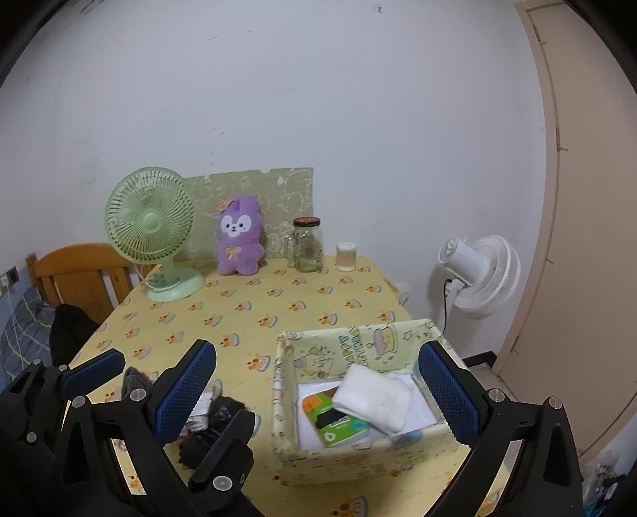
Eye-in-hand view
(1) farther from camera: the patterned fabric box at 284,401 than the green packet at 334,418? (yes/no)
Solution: No
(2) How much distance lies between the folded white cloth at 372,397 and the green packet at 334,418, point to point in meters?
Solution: 0.047 m
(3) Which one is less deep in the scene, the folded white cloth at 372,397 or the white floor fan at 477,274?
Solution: The folded white cloth
